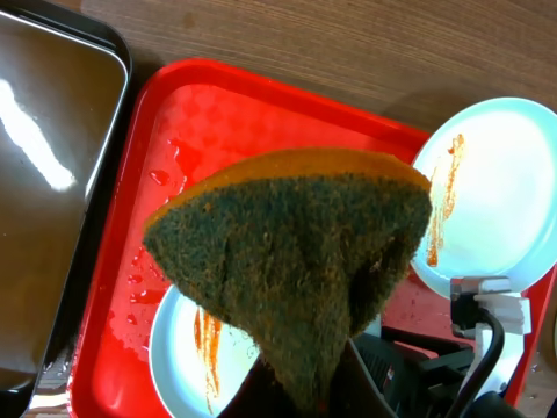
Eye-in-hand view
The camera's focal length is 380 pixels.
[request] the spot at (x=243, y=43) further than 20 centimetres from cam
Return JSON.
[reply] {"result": true}
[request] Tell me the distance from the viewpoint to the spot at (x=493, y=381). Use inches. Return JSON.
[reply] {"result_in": 8.6}
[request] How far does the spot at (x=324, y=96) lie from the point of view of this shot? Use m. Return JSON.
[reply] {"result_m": 0.312}
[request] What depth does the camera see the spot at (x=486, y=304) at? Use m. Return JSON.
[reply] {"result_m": 0.216}
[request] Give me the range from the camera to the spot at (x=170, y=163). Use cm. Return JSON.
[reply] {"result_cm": 29.4}
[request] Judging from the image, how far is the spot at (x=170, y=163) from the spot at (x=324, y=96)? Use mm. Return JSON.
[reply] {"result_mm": 135}
